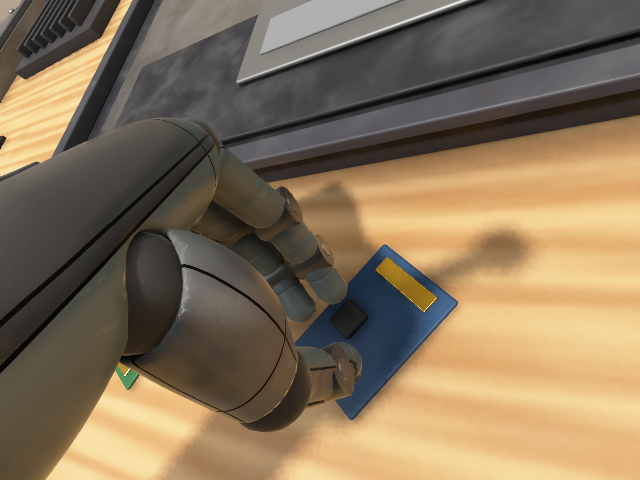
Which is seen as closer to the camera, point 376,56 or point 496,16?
point 496,16

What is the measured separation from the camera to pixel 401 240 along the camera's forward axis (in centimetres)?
23.6

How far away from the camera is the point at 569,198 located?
0.199 m

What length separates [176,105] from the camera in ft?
1.217

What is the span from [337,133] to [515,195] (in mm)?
102

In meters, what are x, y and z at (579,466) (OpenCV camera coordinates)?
(0.096, 0.084, 0.155)

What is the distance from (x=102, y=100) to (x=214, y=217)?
390mm

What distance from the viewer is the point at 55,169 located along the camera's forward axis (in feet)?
0.275

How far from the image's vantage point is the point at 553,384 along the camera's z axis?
0.170 meters

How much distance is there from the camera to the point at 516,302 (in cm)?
19.1

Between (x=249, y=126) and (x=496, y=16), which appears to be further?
(x=249, y=126)

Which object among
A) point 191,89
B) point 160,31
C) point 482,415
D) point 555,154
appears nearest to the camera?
point 482,415

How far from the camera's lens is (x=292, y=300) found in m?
0.210

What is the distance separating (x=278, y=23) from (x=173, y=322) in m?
0.302

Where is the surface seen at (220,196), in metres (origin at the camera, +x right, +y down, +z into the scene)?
(-0.037, -0.016, 0.156)

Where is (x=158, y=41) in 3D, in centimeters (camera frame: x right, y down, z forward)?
(-17.7, -21.8, 46.0)

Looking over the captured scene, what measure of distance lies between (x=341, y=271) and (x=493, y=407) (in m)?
0.106

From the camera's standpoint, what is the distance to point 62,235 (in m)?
0.070

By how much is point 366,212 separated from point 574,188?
0.109 meters

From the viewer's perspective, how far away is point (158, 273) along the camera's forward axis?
8.4 cm

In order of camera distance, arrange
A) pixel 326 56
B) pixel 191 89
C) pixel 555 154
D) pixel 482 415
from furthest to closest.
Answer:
1. pixel 191 89
2. pixel 326 56
3. pixel 555 154
4. pixel 482 415

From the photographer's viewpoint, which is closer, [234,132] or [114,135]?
[114,135]

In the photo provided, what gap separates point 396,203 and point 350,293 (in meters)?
0.060
